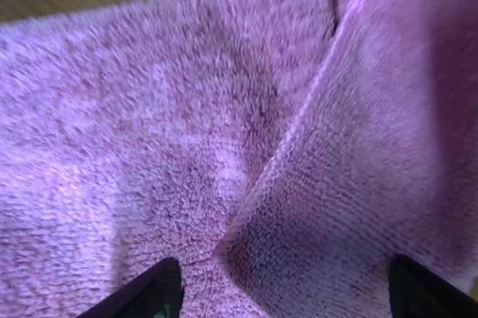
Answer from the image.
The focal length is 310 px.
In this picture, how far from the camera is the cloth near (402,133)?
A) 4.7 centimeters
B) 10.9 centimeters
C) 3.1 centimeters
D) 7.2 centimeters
B
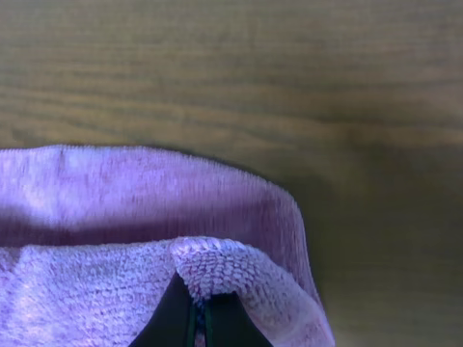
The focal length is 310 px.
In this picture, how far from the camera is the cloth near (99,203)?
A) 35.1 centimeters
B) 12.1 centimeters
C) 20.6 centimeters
C
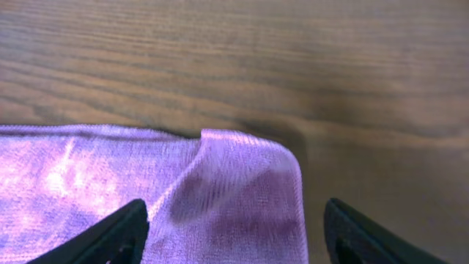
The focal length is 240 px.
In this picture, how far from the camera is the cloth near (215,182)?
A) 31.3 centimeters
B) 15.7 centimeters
B
